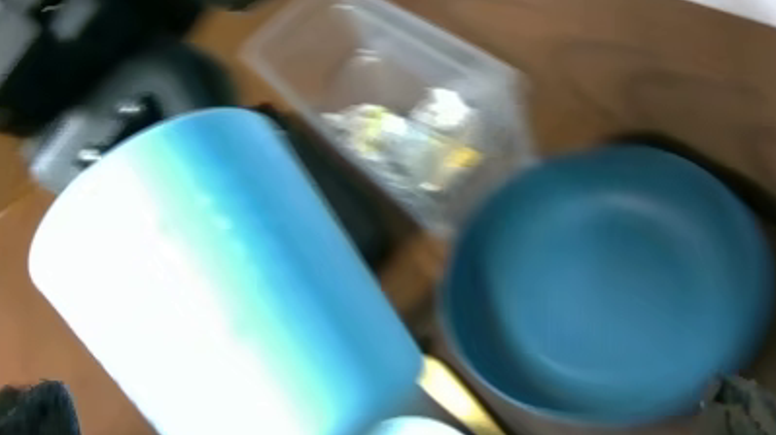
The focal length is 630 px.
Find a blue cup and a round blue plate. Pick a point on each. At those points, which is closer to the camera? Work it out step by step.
Blue cup: pixel (201, 274), depth ≈ 13.4 cm
Round blue plate: pixel (607, 286), depth ≈ 44.7 cm
Comparison: 13.4 < 44.7
Closer to the camera: blue cup
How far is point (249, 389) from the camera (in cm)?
13.1
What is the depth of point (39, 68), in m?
0.212
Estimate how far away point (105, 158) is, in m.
0.141
